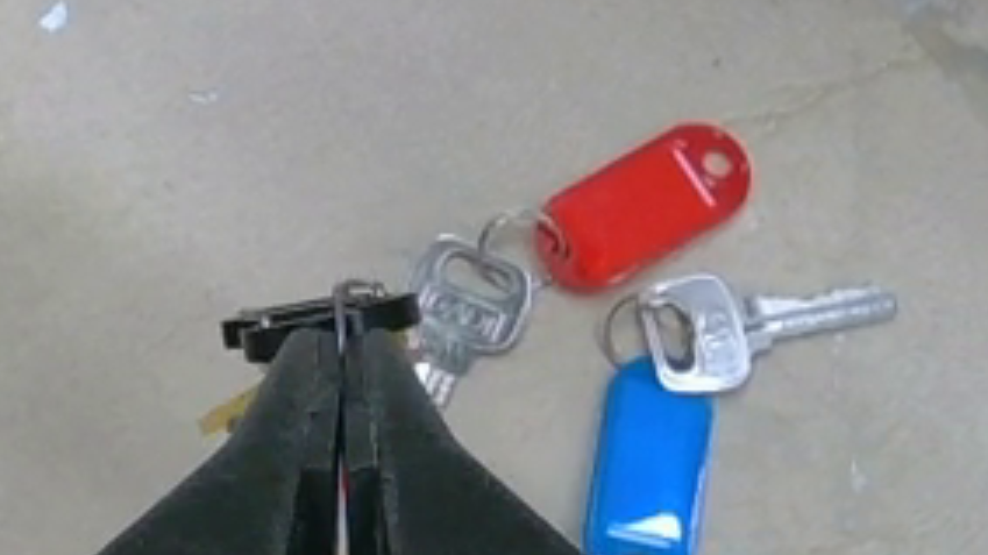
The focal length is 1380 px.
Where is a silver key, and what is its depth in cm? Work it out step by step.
Pixel: (473, 291)
Endpoints: (416, 271), (497, 352)
Span in pixels = √((497 - 416)² + (352 - 271)²) = 115 px
Actual span ≈ 2.4 cm
Depth = focal length × actual span / span in pixels = 1380 × 2.4 / 115 = 28.8 cm
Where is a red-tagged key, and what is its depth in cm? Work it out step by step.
Pixel: (658, 197)
Endpoints: (546, 260), (745, 150)
Span in pixels = √((745 - 546)² + (260 - 150)²) = 227 px
Actual span ≈ 4.9 cm
Depth = focal length × actual span / span in pixels = 1380 × 4.9 / 227 = 29.8 cm
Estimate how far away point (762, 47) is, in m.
0.29
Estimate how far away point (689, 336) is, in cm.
28.0
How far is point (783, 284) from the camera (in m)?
0.28
